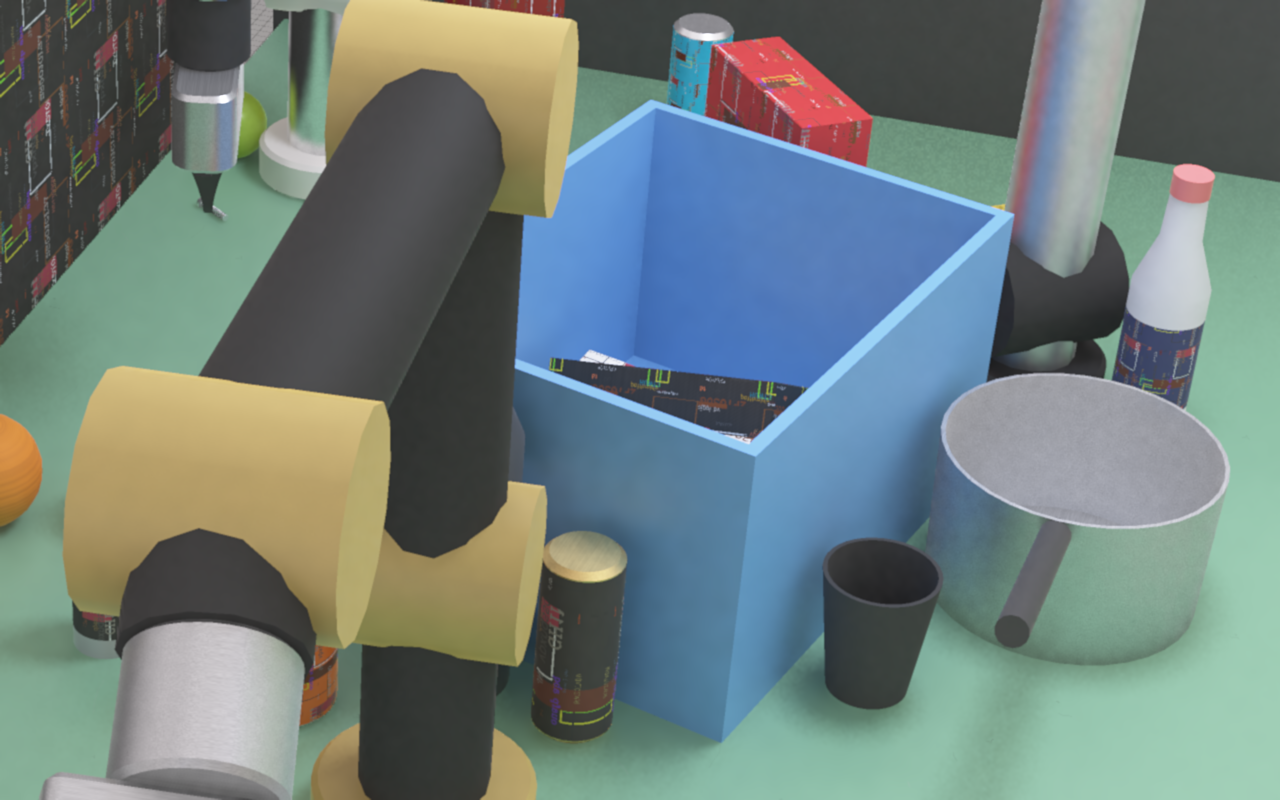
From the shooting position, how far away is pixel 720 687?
174.3 cm

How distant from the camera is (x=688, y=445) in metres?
1.671

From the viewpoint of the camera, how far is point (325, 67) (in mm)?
2313

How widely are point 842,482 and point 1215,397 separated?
1.668 feet

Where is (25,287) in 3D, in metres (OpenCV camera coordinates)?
(-0.525, -0.096, 2.331)

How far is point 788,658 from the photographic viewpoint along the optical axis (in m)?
1.827

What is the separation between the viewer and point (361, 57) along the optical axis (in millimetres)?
1370

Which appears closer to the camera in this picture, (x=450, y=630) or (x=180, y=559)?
(x=180, y=559)

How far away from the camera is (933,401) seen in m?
1.927

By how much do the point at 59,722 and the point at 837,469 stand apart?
0.525 meters

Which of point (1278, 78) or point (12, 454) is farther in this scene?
point (1278, 78)

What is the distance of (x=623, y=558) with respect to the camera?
1.700 m

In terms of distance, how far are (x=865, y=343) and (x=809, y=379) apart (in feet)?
1.044

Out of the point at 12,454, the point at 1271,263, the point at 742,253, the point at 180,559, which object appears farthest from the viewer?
the point at 1271,263

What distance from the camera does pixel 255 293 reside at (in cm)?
122.4

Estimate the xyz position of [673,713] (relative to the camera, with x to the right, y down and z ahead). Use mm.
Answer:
(22, 204, 1773)

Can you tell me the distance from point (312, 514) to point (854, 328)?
1009 mm

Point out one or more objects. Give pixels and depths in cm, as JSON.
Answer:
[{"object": "cup", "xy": [876, 618], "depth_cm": 175.5}, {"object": "pot", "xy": [1080, 478], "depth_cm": 201.2}]
